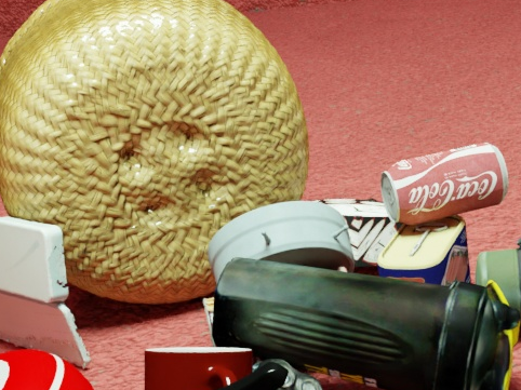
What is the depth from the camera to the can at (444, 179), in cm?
82.1
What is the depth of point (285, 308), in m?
0.79
